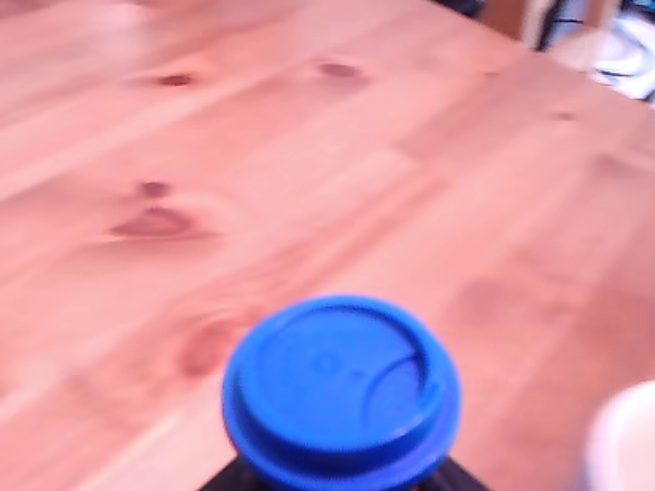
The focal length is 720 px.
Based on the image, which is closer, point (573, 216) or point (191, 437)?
point (191, 437)

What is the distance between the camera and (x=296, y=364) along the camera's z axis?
10.3cm

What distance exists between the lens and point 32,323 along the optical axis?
27.9 cm

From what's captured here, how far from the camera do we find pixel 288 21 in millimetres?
514

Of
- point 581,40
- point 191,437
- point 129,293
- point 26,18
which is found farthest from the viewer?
point 581,40

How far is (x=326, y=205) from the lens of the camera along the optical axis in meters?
0.371

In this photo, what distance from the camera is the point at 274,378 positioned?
10.1 cm

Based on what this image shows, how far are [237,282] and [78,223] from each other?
77 millimetres

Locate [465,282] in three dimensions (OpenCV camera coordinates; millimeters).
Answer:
(66, 18, 350)

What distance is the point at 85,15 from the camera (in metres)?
0.464

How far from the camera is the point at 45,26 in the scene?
44.4cm

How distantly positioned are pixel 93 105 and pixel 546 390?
0.895 ft

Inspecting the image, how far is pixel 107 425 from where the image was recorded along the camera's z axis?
25.3 cm

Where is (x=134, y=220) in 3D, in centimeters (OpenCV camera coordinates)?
(-9.0, -1.2, 33.4)

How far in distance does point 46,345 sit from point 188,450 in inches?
2.79

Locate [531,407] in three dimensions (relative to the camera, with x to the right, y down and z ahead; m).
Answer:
(0.085, 0.068, 0.300)

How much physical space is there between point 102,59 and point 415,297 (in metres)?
0.238

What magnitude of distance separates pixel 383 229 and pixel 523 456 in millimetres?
134

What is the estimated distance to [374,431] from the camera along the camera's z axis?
9.4 cm

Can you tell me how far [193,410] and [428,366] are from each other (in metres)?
0.181

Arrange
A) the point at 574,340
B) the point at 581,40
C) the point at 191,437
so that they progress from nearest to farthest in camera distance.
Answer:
the point at 191,437 → the point at 574,340 → the point at 581,40

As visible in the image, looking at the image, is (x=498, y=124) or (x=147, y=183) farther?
(x=498, y=124)

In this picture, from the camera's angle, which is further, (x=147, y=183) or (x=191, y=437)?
(x=147, y=183)
